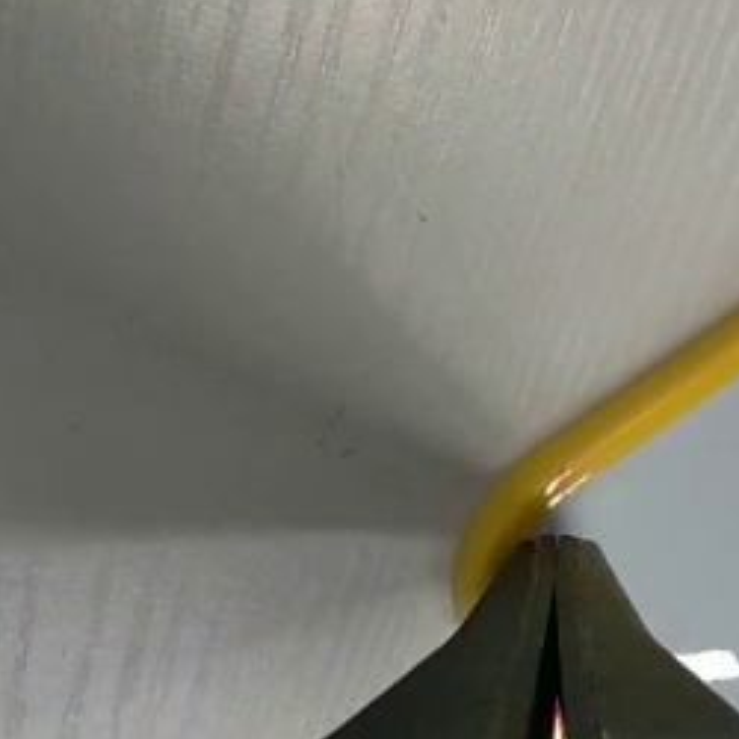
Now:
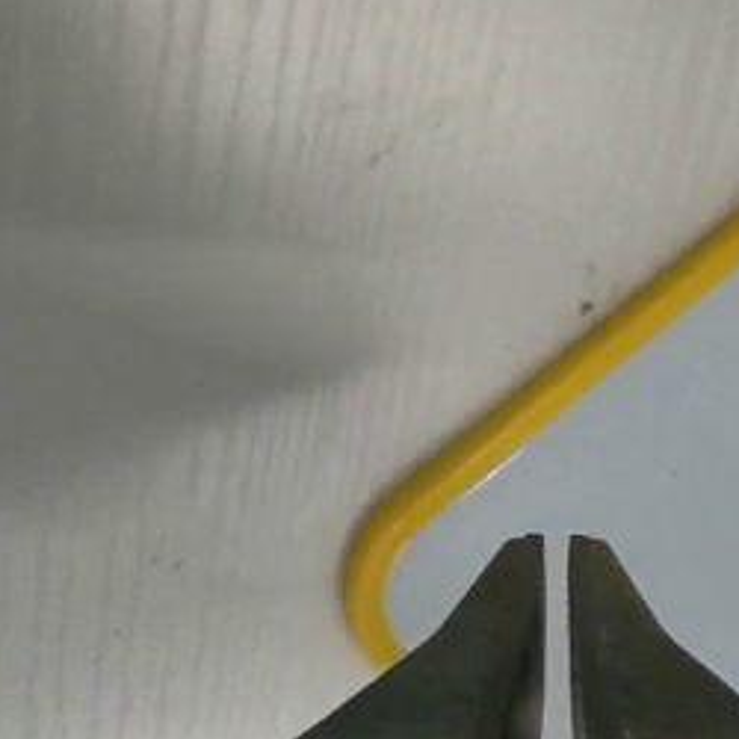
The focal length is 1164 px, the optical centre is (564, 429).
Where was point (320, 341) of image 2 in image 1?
[572, 183]
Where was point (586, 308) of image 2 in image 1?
out of view
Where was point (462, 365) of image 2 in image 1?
[714, 239]
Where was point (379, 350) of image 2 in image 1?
[633, 205]
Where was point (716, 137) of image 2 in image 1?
out of view
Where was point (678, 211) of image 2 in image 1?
out of view
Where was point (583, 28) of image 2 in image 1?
out of view
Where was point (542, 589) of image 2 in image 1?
on the gripper
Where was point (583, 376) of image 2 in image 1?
out of view
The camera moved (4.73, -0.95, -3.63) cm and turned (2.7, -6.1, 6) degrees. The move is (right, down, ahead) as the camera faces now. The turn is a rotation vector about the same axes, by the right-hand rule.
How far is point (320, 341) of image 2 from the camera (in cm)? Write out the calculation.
Match in image 1: (572, 183)
Lens distortion: small
Corrected for the turn = (572, 183) rotated by (-2.7, 6.1, -6) degrees = (673, 233)
Disparity in x = 673 - 320 = 353 px
Pixels from centre = 673 - 564 = 109 px
Depth = (focal length × move right - pixels from centre × move ahead) / disparity = (1164 × 4.73 - 109 × (-3.63)) / 353 = (5505.72 - (-395.67)) / 353 = 5901.39 / 353 = 16.7 cm
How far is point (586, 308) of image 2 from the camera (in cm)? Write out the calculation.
Match in image 1: out of view, so can't triangulate
Depth ≈ 18.5 cm
